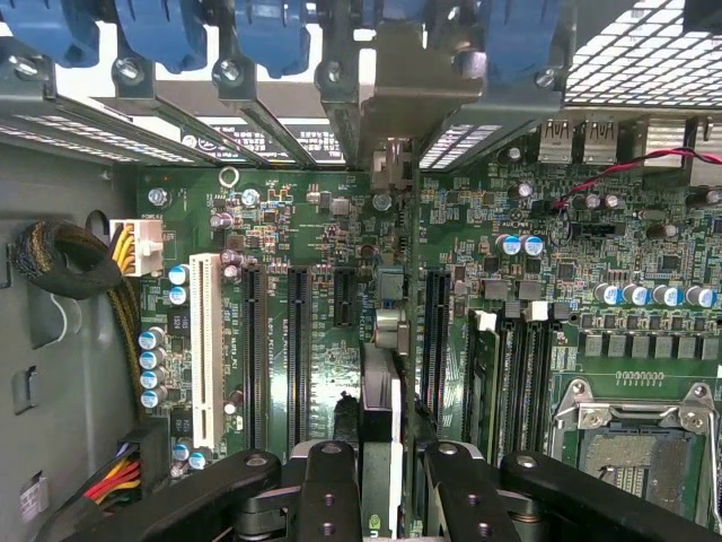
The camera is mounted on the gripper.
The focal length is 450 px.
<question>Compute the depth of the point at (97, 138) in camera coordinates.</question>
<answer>13.0 centimetres.</answer>
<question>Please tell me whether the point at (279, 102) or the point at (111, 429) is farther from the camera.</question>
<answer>The point at (111, 429), I'd say.</answer>
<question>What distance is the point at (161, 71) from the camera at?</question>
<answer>8.6 centimetres from the camera.</answer>
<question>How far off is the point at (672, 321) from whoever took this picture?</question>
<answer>It's roughly 19.8 centimetres from the lens.</answer>
